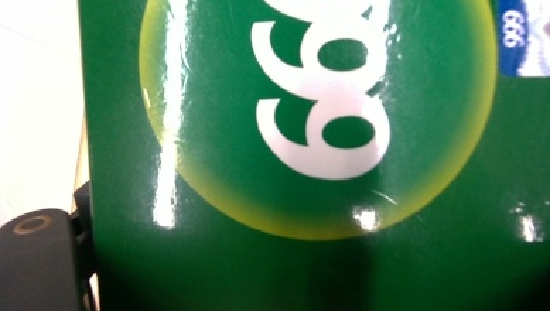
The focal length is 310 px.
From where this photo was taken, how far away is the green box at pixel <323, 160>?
It's about 6.5 centimetres away.
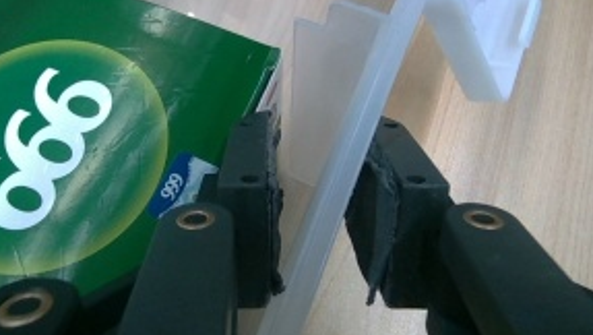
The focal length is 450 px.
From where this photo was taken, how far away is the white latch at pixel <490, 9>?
It's about 14.0 centimetres away.
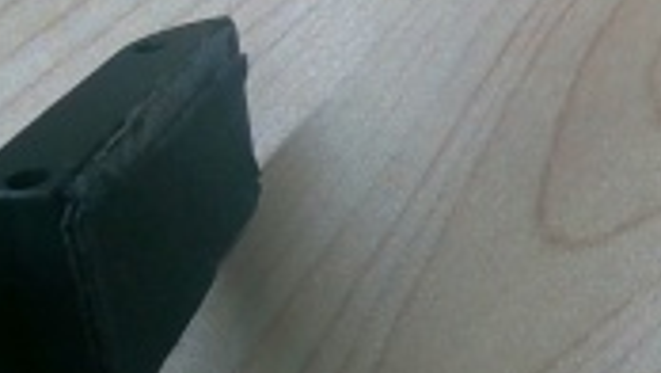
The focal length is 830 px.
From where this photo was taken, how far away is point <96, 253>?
It's about 6.8 centimetres away.
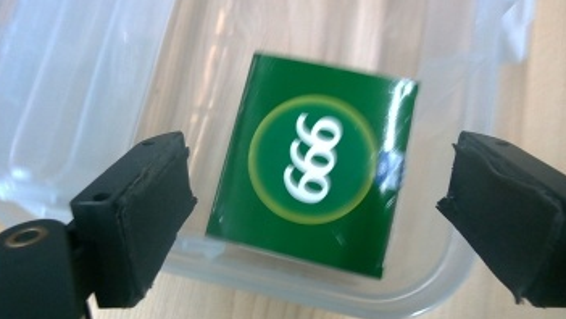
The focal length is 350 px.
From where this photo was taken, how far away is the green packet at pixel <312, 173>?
It's about 15.0 centimetres away.
